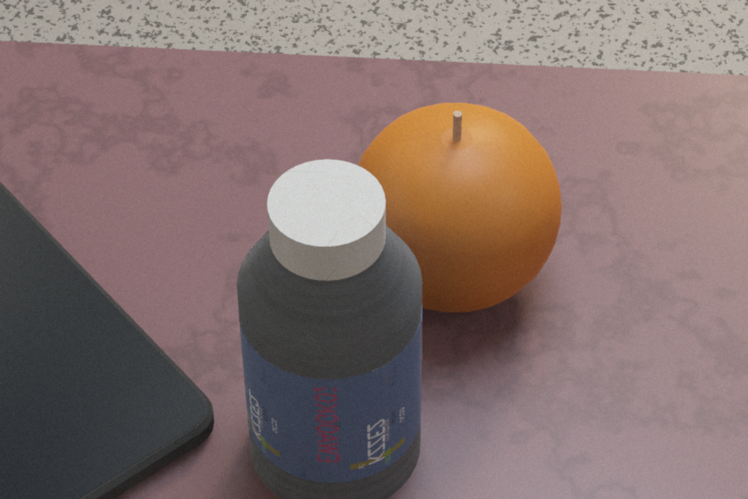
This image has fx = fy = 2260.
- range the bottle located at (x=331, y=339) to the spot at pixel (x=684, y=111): 0.21 m.
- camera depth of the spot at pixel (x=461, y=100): 0.74 m.
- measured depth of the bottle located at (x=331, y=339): 0.58 m.
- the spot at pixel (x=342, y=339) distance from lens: 0.58 m.
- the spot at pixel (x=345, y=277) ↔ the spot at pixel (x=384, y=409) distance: 0.05 m.
